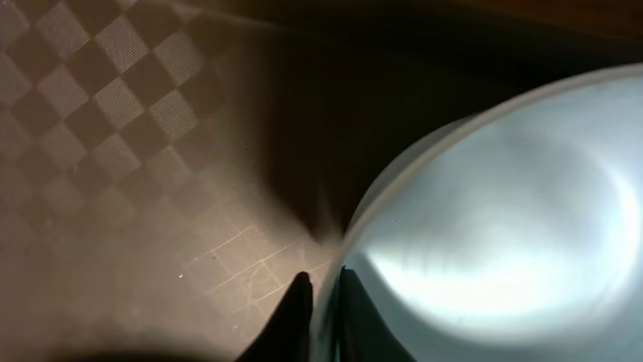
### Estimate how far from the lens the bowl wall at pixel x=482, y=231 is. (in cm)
Around 10.6 cm

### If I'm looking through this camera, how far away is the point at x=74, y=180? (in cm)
Around 11.3 cm

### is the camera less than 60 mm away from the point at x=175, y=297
Nope

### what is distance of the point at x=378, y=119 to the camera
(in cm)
Around 10.4 cm

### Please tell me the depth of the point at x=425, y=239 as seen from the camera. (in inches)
Around 4.2 in

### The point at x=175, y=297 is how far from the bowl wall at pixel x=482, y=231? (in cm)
Around 11.4 cm

